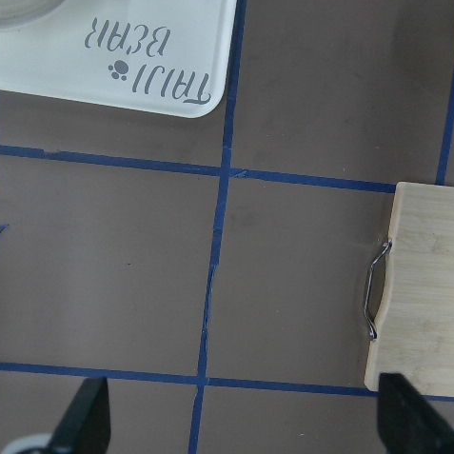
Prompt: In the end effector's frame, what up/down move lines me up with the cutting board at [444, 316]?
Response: 0.078 m down

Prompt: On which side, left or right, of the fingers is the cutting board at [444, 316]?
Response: right

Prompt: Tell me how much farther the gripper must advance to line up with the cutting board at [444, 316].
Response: 0.321 m

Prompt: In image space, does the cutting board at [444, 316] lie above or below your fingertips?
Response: above

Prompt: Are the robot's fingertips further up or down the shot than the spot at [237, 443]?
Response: up

